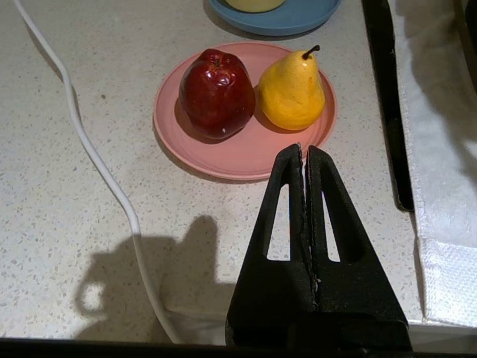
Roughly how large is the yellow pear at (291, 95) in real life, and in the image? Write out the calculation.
Real size: about 7.8 cm
Edges: (287, 55), (295, 130)
Size in pixels = sqrt((295 - 287)^2 + (130 - 55)^2) = 75 px
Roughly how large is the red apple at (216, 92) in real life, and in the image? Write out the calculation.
Real size: about 7.8 cm
Edges: (190, 66), (246, 123)
Size in pixels = sqrt((246 - 190)^2 + (123 - 66)^2) = 80 px
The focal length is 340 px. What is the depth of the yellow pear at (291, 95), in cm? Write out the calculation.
Depth = focal length * real size / size in pixels = 340 * 7.8 / 75 = 35.4 cm
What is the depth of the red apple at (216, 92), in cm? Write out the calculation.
Depth = focal length * real size / size in pixels = 340 * 7.8 / 80 = 33.1 cm
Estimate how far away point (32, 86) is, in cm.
41.7
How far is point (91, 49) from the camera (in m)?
0.45
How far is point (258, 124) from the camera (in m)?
0.38
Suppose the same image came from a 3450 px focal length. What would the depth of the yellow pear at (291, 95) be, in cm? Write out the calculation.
Depth = focal length * real size / size in pixels = 3450 * 7.8 / 75 = 358.8 cm
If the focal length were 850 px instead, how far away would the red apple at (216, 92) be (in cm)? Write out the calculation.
Depth = focal length * real size / size in pixels = 850 * 7.8 / 80 = 82.9 cm
